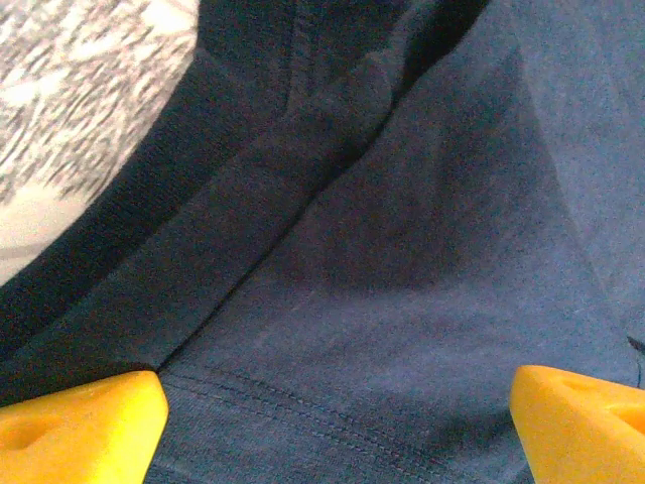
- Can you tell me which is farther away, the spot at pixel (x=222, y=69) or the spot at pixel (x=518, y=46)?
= spot at pixel (x=518, y=46)
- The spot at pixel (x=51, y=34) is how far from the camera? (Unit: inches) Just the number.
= 3.1
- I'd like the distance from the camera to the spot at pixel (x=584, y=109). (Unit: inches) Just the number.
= 6.2
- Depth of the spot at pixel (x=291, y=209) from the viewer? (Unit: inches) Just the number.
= 3.9
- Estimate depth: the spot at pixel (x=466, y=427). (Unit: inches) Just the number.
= 5.2
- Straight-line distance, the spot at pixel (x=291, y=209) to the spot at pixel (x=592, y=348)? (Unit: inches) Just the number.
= 5.7
